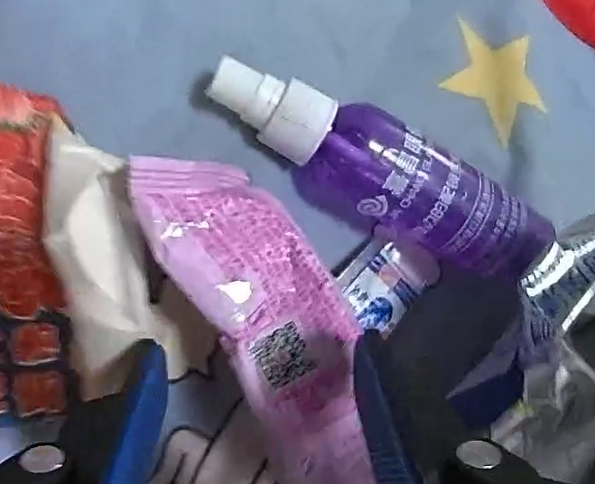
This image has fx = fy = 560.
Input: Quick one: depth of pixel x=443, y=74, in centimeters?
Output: 20.1 cm
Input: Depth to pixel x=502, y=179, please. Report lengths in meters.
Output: 0.204 m
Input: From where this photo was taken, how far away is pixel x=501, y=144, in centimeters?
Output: 20.6 cm
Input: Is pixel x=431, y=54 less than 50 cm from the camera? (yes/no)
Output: yes
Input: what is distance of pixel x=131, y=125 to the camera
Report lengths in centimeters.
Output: 15.7 cm
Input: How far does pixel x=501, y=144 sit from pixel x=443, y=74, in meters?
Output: 0.036 m
